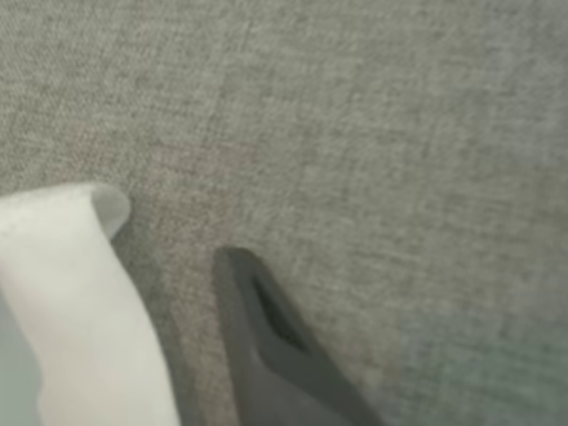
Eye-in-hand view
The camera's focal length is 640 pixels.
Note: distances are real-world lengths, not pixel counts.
1. How far would I have to move to get from the spot at pixel (545, 131) to the spot at pixel (489, 141) in a straight line?
0.7 cm
2. i need the depth for the spot at pixel (341, 211)
Options: 10.4 cm | 20.0 cm
10.4 cm
3. Distance from camera to the spot at pixel (429, 421): does it exceed 22 cm?
Options: No | Yes
No
4. For this image, is the spot at pixel (81, 17) less than 4.9 cm away from the camera?
Options: No | Yes
No
